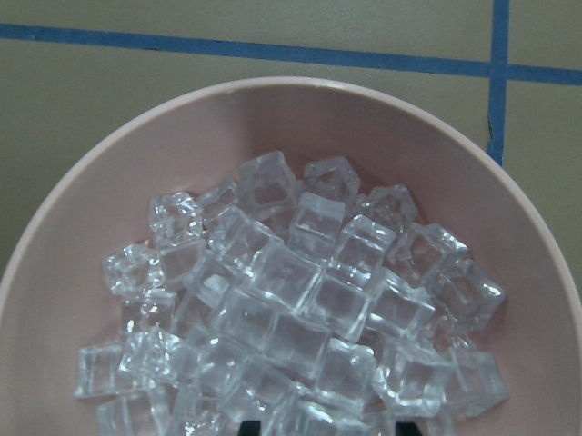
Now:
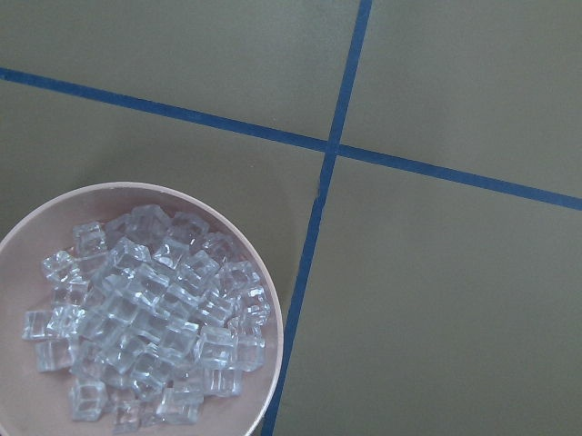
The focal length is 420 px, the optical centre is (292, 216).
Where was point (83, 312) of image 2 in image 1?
[175, 341]
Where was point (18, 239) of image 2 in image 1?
[71, 204]
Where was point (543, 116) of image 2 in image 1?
out of view
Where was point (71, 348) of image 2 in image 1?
[155, 410]
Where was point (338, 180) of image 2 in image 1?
[517, 113]
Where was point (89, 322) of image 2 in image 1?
[190, 355]
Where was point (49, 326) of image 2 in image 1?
[122, 367]
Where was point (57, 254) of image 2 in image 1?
[127, 249]
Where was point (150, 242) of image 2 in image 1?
[274, 211]
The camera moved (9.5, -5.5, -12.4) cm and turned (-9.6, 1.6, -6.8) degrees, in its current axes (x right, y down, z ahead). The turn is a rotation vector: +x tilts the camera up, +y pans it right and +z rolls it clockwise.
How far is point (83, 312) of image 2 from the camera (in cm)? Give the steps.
In image 1: (175, 341)
Lens distortion: small
With the camera's turn undone = (175, 341) rotated by (9.6, -1.6, 6.8) degrees = (157, 253)
Disparity in x = 157 - 83 = 74 px
Pixels from centre = 157 - 292 = -135 px
Depth = (focal length * move right - pixels from centre * move ahead) / disparity = (420 * 9.5 - (-135) * (-12.4)) / 74 = (3990 - 1674) / 74 = 2316 / 74 = 31.3 cm
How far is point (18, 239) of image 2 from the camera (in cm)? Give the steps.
In image 1: (71, 204)
Lens distortion: small
With the camera's turn undone = (71, 204) rotated by (9.6, -1.6, 6.8) degrees = (57, 104)
Disparity in y = 104 - 239 = -135 px
Pixels from centre = 104 - 216 = -112 px
Depth = (focal length * move down - pixels from centre * move ahead) / disparity = (420 * (-5.5) - (-112) * (-12.4)) / (-135) = (-2310 - 1388.8) / (-135) = -3698.8 / (-135) = 27.4 cm
